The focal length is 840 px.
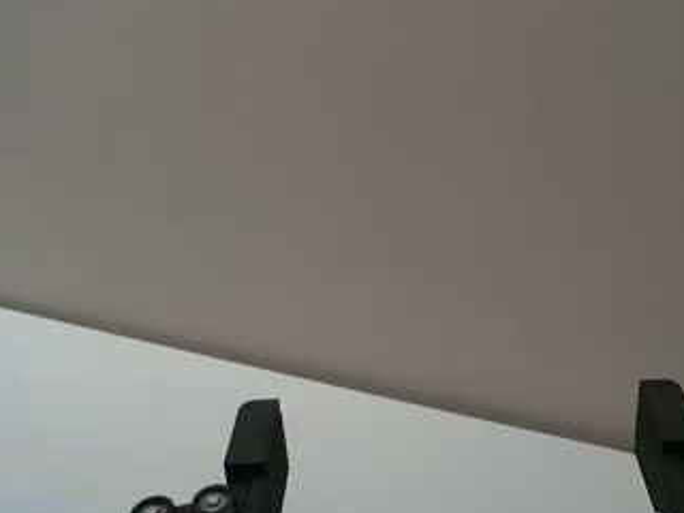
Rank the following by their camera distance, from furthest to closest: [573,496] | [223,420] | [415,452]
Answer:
1. [223,420]
2. [415,452]
3. [573,496]

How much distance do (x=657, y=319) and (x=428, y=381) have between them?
0.144 meters

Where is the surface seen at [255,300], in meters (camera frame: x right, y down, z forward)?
(-0.053, 0.027, 0.547)

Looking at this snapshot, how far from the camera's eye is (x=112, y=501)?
43.9 cm

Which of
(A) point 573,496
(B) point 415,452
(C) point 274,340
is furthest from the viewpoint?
(C) point 274,340

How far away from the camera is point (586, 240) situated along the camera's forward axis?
44.9cm

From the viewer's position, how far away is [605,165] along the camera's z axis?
1.418 ft

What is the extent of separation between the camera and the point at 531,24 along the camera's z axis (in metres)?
0.423

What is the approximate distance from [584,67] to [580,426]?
21.0 centimetres

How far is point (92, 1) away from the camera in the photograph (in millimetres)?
521

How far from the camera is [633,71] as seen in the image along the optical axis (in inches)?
16.16

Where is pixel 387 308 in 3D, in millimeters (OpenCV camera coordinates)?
(29, 31, 512)

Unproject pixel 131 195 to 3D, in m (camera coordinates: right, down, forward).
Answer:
(-0.133, -0.040, 0.557)

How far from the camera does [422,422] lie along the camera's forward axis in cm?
48.5

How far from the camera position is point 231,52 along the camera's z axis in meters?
0.496

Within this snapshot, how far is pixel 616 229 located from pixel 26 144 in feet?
1.261

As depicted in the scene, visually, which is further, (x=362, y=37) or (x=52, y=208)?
(x=52, y=208)

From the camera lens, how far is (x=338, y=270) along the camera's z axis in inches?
20.31

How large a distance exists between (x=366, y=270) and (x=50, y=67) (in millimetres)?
241

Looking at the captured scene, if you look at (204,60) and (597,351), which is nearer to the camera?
(597,351)

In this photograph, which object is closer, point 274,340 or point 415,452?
point 415,452

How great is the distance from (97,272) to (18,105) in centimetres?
12.0
